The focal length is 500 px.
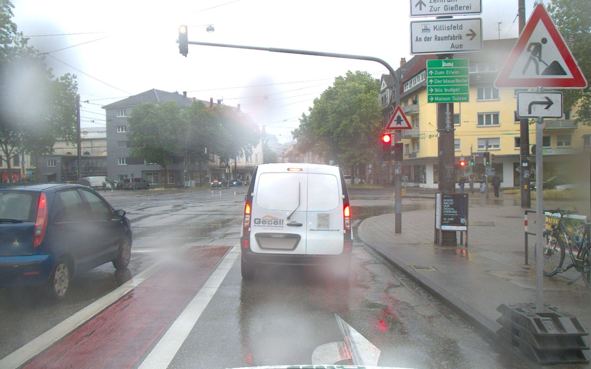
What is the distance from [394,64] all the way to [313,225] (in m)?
6.45

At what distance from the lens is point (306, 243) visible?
738 centimetres

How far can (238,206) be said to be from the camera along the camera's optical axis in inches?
294

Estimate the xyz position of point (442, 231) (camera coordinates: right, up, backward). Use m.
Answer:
(3.51, -1.17, -12.26)

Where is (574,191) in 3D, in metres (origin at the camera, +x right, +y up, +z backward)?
(18.83, -0.66, -34.18)

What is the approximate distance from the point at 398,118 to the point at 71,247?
11.1 meters

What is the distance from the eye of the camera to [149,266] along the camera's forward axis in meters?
9.04

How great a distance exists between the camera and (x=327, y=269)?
744 cm

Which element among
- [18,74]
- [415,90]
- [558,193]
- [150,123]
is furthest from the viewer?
[150,123]

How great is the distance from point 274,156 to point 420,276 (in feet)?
9.72

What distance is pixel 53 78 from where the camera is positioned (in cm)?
7447

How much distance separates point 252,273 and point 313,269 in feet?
3.01

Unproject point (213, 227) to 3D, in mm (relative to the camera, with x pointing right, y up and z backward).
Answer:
(-1282, -640, -7336)

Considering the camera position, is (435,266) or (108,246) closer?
(108,246)

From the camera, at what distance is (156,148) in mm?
76884

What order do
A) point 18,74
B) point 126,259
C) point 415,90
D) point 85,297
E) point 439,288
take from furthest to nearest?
point 18,74
point 415,90
point 126,259
point 439,288
point 85,297

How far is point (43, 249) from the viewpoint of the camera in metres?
5.94

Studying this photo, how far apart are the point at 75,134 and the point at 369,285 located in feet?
264

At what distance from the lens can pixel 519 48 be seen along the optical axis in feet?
14.3

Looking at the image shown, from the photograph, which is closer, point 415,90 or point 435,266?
point 435,266

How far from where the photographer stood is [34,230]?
5.95 metres

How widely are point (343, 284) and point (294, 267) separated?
30.5 inches

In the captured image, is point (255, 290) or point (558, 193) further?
point (558, 193)
